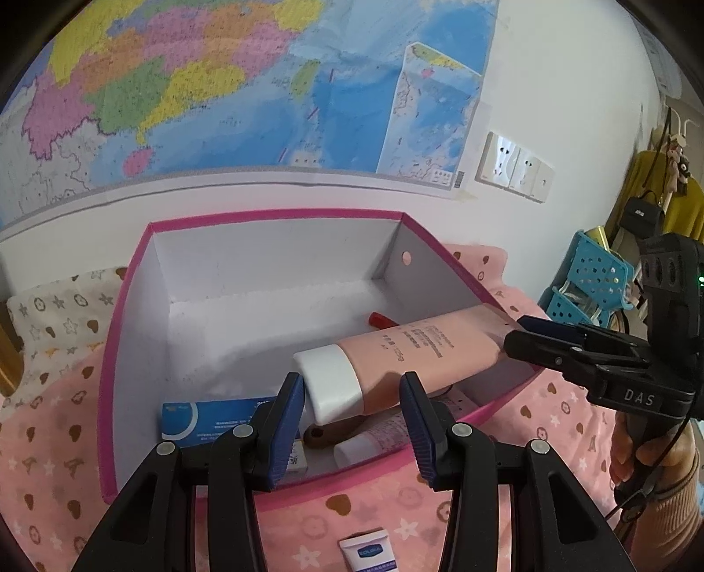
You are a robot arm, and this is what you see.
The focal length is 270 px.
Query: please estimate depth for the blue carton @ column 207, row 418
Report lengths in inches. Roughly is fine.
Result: around 7 inches
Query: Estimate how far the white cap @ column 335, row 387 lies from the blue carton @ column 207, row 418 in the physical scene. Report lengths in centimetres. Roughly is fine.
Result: around 12 centimetres
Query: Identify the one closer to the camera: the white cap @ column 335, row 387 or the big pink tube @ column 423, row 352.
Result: the white cap
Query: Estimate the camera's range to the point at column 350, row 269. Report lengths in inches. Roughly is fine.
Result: around 14 inches
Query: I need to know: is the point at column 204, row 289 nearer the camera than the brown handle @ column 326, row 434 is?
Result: no
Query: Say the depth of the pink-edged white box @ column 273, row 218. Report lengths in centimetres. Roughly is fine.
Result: around 26 centimetres
